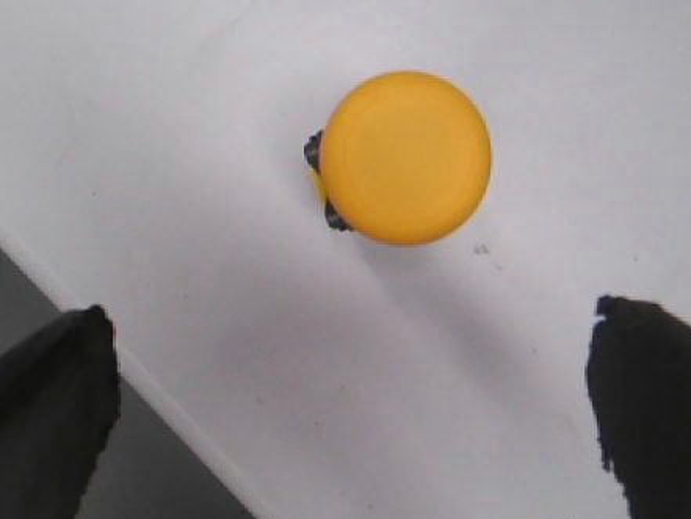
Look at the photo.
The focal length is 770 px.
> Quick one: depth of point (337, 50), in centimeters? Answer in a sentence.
The depth of point (337, 50) is 23.8 centimeters.
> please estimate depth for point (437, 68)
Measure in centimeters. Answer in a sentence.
Point (437, 68) is at a depth of 24.0 centimeters.
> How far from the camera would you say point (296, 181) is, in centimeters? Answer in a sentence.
The camera sees point (296, 181) at a depth of 24.1 centimeters.
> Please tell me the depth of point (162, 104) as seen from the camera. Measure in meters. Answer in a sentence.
The depth of point (162, 104) is 0.237 meters.
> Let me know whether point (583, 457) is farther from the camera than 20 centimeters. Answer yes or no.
Yes
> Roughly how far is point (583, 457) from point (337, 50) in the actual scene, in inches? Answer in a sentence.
The direct distance between point (583, 457) and point (337, 50) works out to 5.9 inches.
